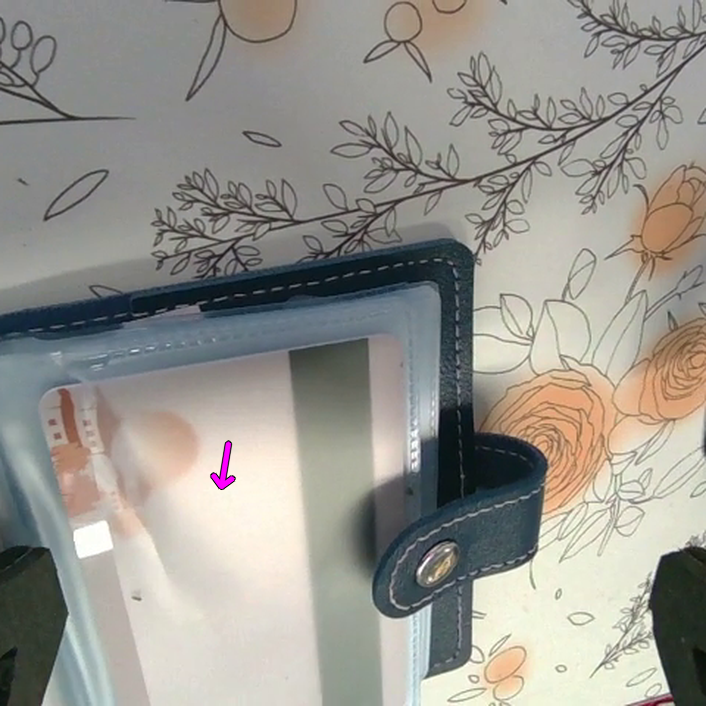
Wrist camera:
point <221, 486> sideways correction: 2.2 cm to the left
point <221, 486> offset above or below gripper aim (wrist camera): 0.9 cm up
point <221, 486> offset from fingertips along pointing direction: 1.0 cm
